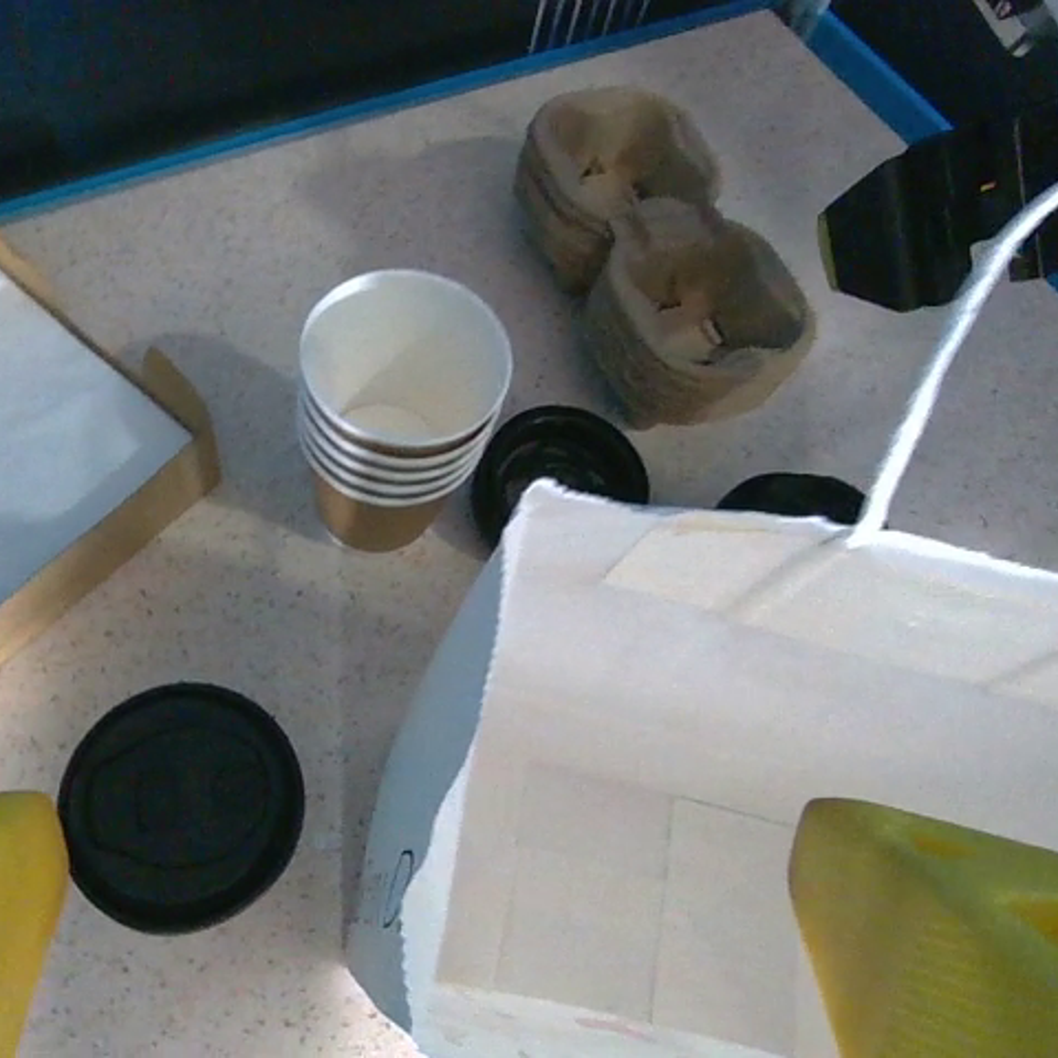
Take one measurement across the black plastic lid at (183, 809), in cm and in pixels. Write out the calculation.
True size ≈ 8.5 cm
Edge pixels: (160, 689), (206, 927)
Apparent size = sqrt((206 - 160)^2 + (927 - 689)^2) = 242 px
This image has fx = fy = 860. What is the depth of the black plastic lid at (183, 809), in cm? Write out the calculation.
Depth = focal length * true size / apparent size = 860 * 8.5 / 242 = 30.2 cm
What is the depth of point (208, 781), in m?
0.307
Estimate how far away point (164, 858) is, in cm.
29.4
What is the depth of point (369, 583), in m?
0.460
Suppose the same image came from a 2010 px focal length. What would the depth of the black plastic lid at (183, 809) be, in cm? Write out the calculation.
Depth = focal length * true size / apparent size = 2010 * 8.5 / 242 = 70.6 cm
